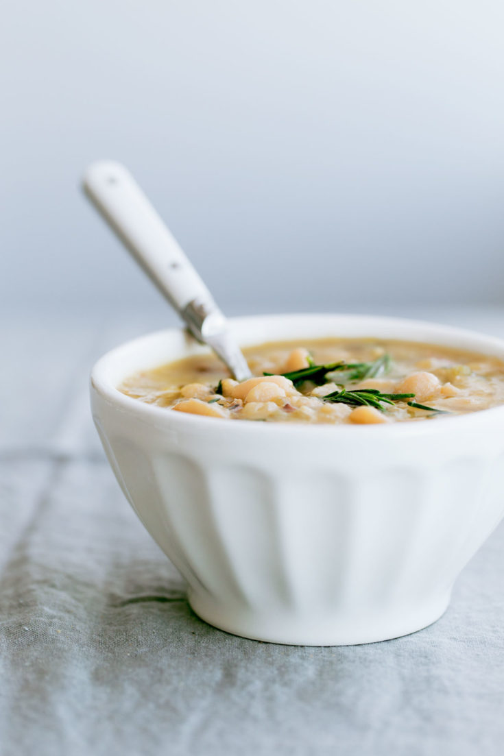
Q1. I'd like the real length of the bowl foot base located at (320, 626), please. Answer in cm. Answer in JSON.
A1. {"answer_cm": 8.8}

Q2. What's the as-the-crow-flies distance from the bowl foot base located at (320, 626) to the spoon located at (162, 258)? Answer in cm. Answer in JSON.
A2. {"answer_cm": 18.5}

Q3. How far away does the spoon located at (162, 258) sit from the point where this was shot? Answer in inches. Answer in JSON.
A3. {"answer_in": 22.2}

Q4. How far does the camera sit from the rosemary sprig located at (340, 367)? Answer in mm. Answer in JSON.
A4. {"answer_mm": 524}

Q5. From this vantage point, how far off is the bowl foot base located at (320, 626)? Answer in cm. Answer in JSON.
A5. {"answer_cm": 46.2}

